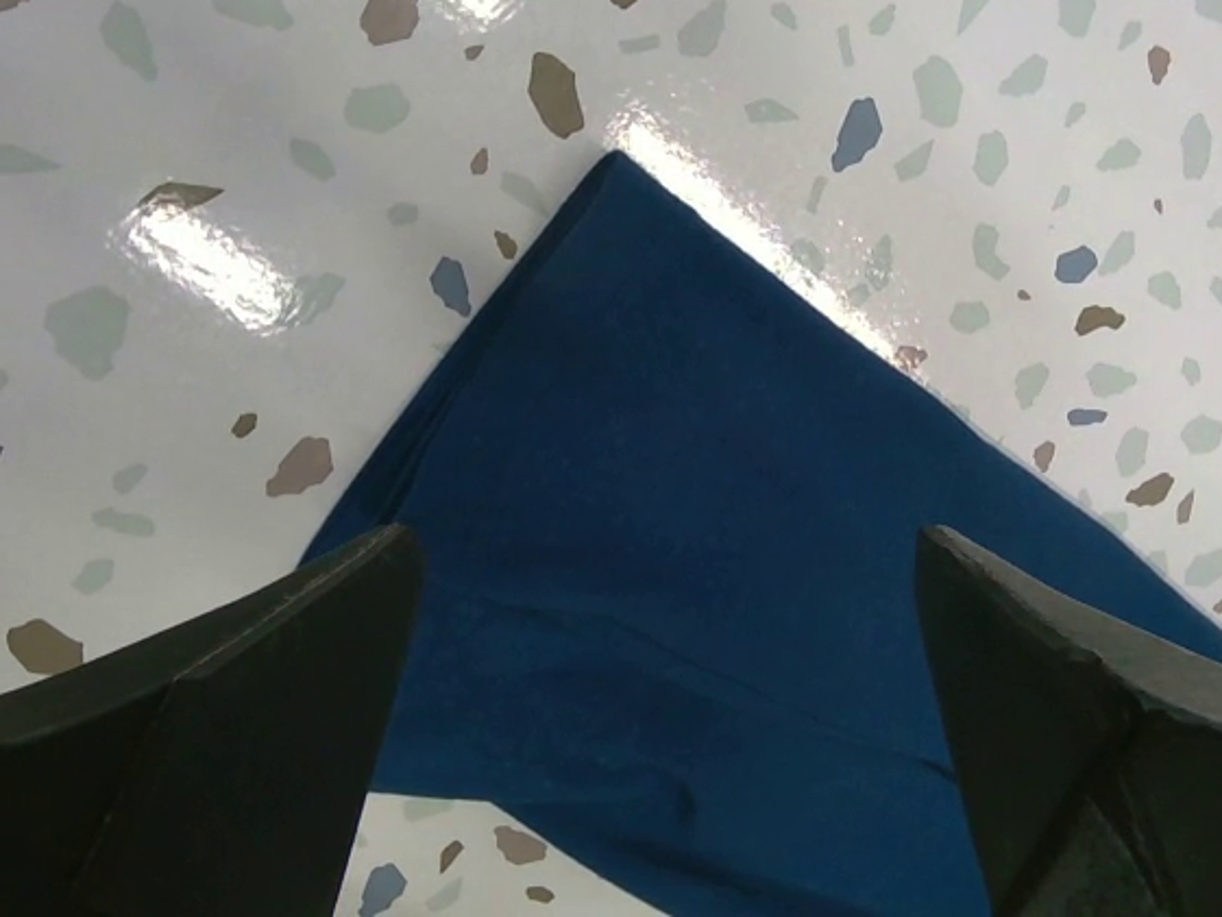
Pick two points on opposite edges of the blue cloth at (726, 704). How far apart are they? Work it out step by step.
Actual size ≈ 18.5 cm
Endpoints: (597, 871), (951, 415)
Size in pixels = √((951 - 597)² + (871 - 415)²) = 577 px
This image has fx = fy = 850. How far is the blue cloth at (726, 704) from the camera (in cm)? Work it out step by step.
Depth = focal length × actual size / size in pixels = 850 × 18.5 / 577 = 27.3 cm
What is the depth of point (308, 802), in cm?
10.5
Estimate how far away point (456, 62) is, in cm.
20.6
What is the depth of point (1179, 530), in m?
0.32
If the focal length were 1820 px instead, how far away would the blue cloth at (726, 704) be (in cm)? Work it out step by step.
Depth = focal length × actual size / size in pixels = 1820 × 18.5 / 577 = 58.4 cm
